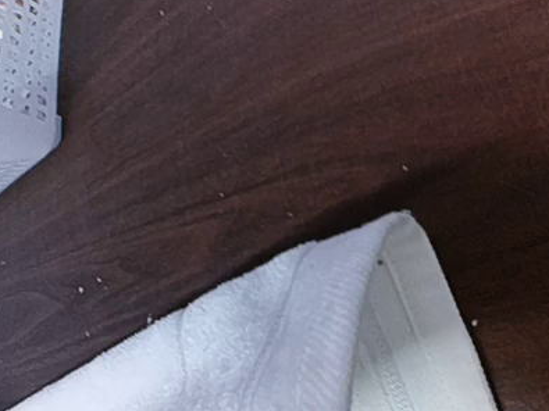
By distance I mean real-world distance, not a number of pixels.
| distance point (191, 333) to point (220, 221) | 0.048m |
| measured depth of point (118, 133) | 0.247m |
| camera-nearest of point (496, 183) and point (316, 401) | point (316, 401) |
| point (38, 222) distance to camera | 0.299m |
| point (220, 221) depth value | 0.197m |
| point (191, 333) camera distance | 0.177m |
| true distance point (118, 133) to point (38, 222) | 0.106m |
